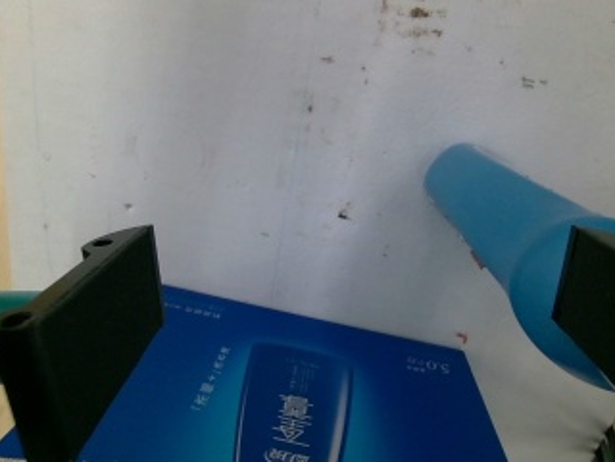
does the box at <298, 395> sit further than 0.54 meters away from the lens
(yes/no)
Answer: No.
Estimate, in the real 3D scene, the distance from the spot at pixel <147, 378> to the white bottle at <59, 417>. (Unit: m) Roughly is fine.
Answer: I can't spot any white bottle.
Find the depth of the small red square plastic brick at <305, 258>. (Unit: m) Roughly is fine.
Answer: I can't tell, because I don't see any small red square plastic brick.
